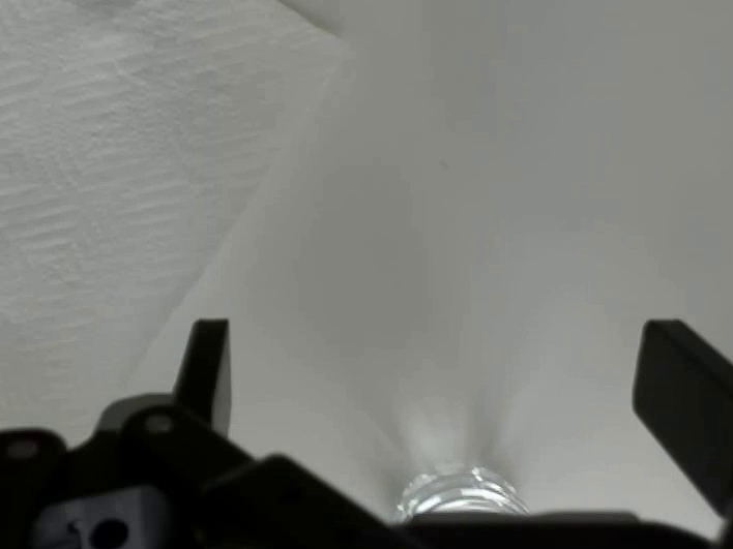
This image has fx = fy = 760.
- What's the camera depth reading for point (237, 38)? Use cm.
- 30.9 centimeters.
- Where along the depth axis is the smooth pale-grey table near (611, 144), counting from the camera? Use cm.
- 33.0 centimeters.
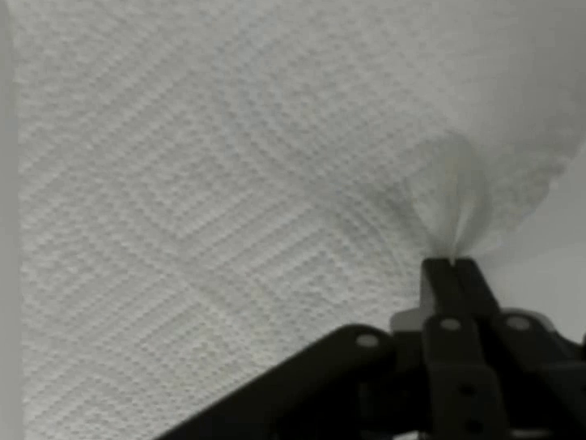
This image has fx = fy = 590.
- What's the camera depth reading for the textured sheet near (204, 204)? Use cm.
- 18.2 centimeters.
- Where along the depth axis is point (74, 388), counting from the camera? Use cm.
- 22.0 centimeters.
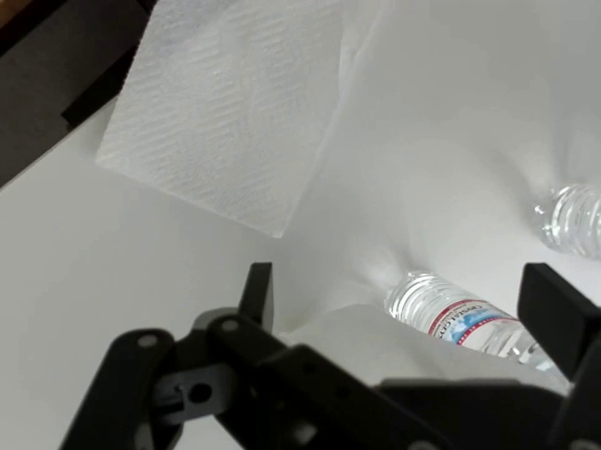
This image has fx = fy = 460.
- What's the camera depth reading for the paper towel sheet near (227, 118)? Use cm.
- 36.0 centimeters.
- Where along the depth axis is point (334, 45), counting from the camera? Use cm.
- 36.4 centimeters.
